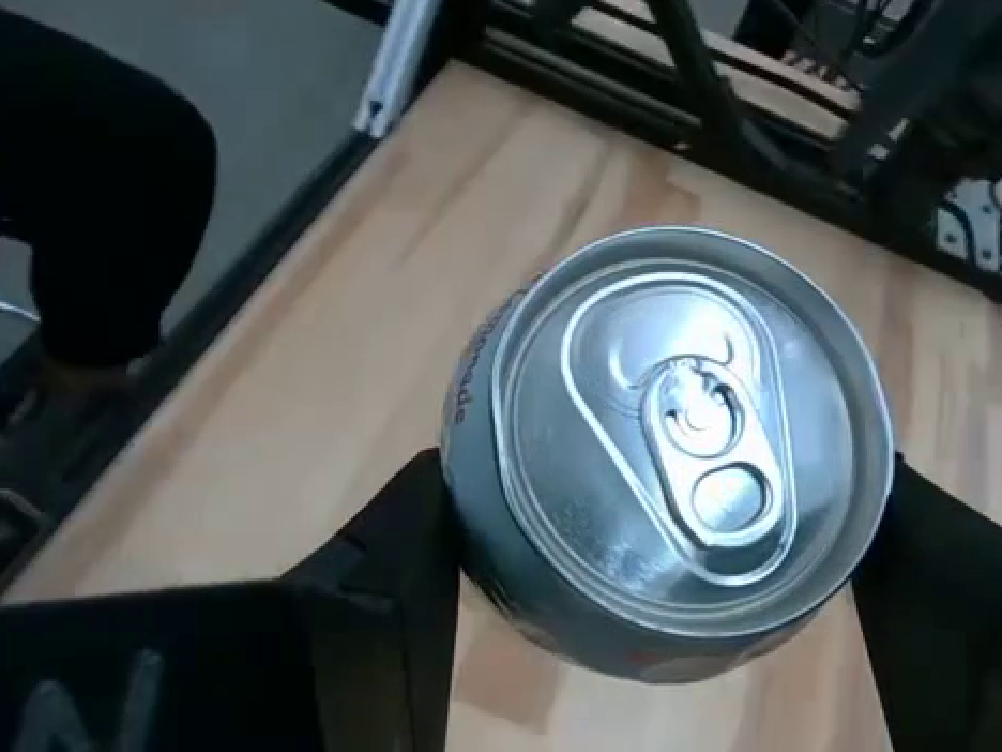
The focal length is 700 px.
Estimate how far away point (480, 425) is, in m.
0.09
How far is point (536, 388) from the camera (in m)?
0.09
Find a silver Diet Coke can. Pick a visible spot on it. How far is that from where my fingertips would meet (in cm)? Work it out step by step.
Where the fingertips would meet: pixel (659, 487), depth ≈ 10.9 cm
Silver Diet Coke can: pixel (666, 433), depth ≈ 8.4 cm
Forward = object depth − fingertip depth = 8.4 − 10.9 = -2.5 cm
Right of the fingertips ≈ -0.2 cm
Down from the fingertips ≈ -1.1 cm
Total distance = √(forward² + right² + down²) = √((-2.5)² + (-0.2)² + (-1.1)²) = 2.7 cm
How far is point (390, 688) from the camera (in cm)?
6.8
